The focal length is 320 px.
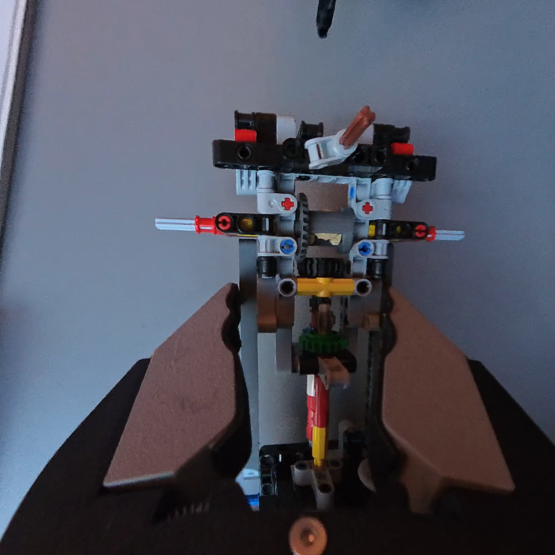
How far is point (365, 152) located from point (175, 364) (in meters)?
0.101

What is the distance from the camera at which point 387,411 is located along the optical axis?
6.9 cm

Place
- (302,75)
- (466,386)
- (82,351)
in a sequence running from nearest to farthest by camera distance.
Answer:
(466,386) < (82,351) < (302,75)

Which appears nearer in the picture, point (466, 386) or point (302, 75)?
point (466, 386)

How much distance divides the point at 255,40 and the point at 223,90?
0.041 m

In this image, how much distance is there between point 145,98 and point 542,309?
0.297 m

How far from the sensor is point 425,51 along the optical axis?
23.6cm

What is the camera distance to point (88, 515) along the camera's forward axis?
0.181 feet

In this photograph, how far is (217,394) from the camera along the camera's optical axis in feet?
0.258

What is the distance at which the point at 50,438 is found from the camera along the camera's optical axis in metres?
0.184

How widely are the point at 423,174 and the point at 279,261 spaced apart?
68 mm

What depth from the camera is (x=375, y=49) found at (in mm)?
236

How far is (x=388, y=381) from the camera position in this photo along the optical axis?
0.256 ft

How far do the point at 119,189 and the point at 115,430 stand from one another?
176mm

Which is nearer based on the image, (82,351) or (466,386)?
(466,386)

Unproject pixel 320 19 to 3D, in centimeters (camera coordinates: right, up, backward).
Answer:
(2.1, 11.4, -15.9)

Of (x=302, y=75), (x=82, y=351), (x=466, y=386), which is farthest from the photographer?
(x=302, y=75)

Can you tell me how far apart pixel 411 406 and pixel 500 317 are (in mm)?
178

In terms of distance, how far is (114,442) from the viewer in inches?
2.70

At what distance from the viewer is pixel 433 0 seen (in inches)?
9.60

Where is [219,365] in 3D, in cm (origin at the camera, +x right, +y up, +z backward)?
(-1.6, -2.5, -8.8)

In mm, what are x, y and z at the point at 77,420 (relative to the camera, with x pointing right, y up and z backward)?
(-113, -84, -186)
